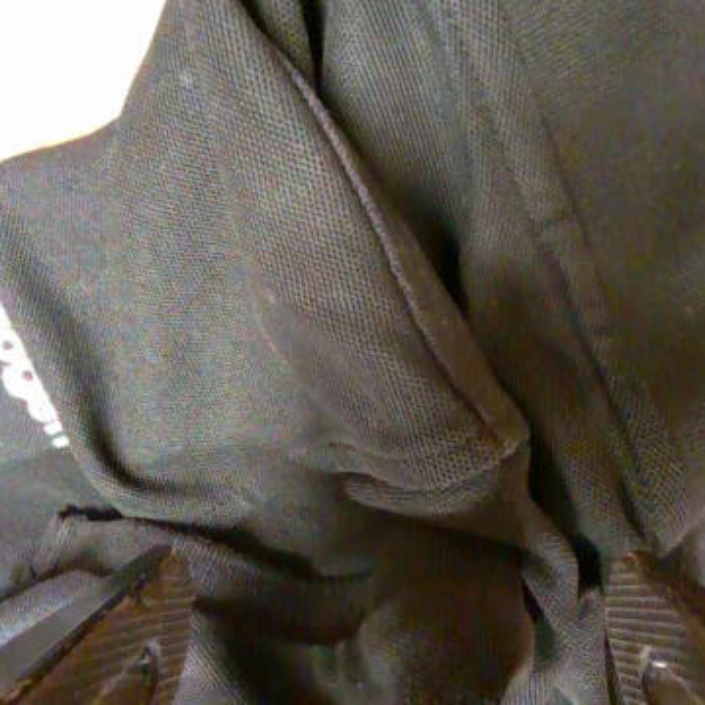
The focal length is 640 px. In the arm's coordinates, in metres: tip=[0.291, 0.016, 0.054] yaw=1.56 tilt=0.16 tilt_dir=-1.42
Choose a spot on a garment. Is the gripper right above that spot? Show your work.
Garment: at (414, 329)
Going straight down, the gripper lands at: (419, 480)
Error right in the image ~ -0.001 m
Error up in the image ~ 0.027 m
Image right, in the arm's axes = (cos(yaw), sin(yaw)) = (cos(1.56), sin(1.56)) = (0.011, 1.000)
Image up, in the arm's axes = (-sin(yaw), cos(yaw)) = (-1.000, 0.011)
Move = error right * image right + error up * image up = -0.001 * (0.011, 1.000) + 0.027 * (-1.000, 0.011) = (-0.027, -0.001) m
Goal = tip + move = (0.291, 0.016) + (-0.027, -0.001) = (0.264, 0.015) m
Length of the move = sqrt((-0.027)**2 + (-0.001)**2) = 0.027 m
Lined up (within 0.02 m)? 0.027 >= 0.02, so no
